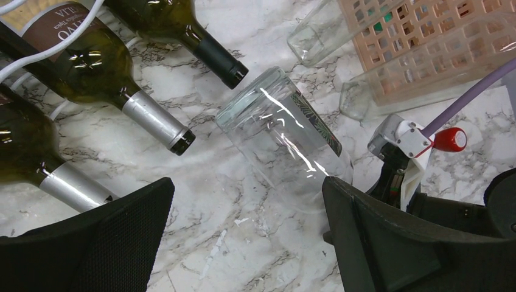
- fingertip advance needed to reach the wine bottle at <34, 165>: 43 millimeters
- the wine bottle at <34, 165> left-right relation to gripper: left
